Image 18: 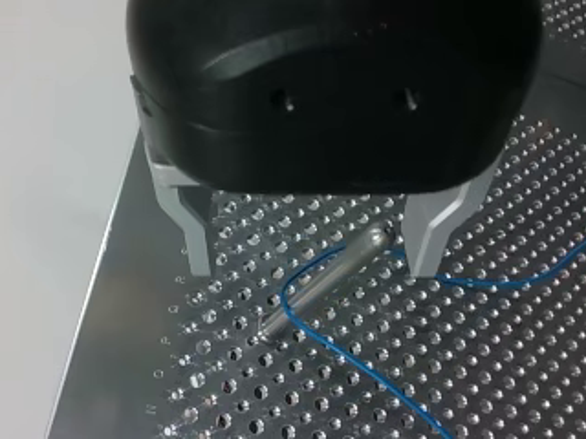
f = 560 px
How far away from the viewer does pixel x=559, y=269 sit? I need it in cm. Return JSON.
{"estimate_cm": 46.3}
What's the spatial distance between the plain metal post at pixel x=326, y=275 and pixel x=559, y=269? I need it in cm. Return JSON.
{"estimate_cm": 29.2}
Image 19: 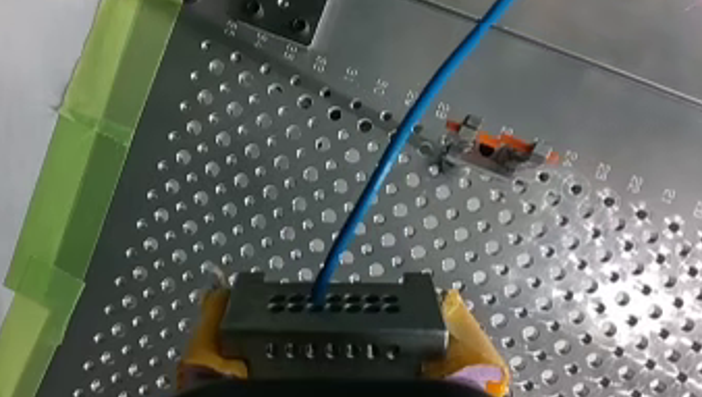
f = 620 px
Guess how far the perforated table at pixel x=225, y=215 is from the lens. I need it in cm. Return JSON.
{"estimate_cm": 39.3}
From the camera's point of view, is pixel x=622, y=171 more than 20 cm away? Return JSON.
{"estimate": true}
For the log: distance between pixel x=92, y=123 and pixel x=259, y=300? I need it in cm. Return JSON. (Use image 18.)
{"estimate_cm": 16.6}
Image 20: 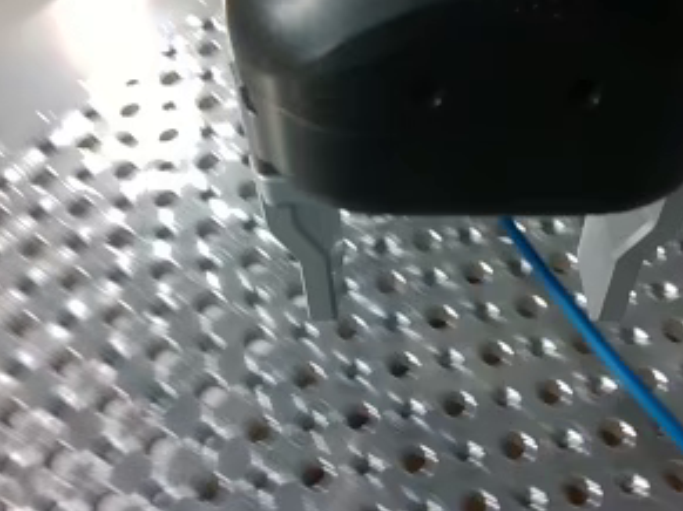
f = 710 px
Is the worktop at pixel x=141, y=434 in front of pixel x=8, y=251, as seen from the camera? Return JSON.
{"estimate": true}
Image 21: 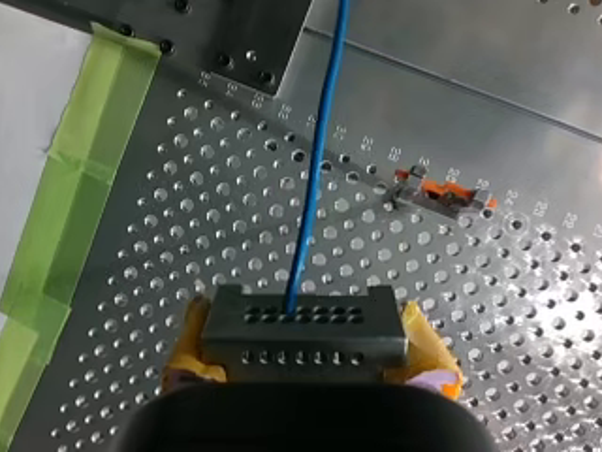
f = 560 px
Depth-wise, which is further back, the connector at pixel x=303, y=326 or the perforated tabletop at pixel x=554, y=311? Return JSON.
{"estimate": "perforated tabletop"}
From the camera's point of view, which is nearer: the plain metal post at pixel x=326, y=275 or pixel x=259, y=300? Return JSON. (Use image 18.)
{"estimate": "plain metal post at pixel x=326, y=275"}
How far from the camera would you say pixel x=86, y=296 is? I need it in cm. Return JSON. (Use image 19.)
{"estimate_cm": 39.9}
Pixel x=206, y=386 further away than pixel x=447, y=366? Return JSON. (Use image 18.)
{"estimate": false}
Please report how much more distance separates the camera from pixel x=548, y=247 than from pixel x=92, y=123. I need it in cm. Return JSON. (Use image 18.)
{"estimate_cm": 9.1}
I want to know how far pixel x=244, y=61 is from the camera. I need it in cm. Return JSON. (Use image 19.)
{"estimate_cm": 38.9}
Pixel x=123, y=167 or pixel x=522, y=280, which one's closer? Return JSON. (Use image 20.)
{"estimate": "pixel x=522, y=280"}
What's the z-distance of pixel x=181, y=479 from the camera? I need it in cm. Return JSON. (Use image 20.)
{"estimate_cm": 20.1}
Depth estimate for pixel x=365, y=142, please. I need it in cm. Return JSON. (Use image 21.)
{"estimate_cm": 38.1}
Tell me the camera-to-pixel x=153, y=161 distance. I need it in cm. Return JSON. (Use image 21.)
{"estimate_cm": 39.5}
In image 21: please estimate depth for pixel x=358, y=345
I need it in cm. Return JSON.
{"estimate_cm": 11.6}
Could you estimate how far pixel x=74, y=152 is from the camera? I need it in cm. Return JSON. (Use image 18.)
{"estimate_cm": 36.4}
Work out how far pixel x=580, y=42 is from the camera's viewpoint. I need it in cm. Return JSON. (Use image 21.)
{"estimate_cm": 36.7}
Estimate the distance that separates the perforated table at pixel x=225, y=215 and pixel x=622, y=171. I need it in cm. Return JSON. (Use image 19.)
{"estimate_cm": 24.0}
